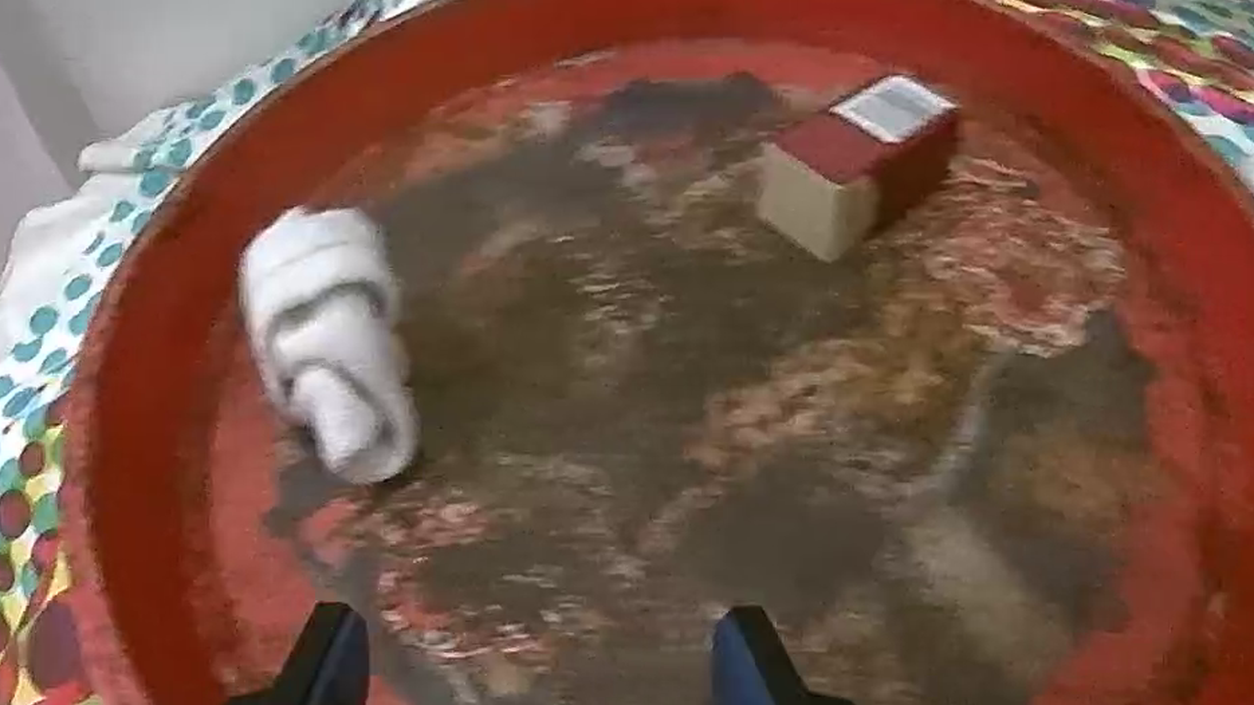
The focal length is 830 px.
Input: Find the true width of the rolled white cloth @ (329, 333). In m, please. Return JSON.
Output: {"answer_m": 0.034}
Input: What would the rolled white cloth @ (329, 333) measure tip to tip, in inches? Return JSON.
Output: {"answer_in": 2.6}
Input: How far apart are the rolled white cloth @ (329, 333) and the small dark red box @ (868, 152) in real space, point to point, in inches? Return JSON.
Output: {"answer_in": 5.8}
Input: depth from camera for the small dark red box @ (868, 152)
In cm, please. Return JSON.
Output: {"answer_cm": 20.2}
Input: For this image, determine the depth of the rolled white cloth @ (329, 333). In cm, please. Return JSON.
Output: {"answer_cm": 17.8}
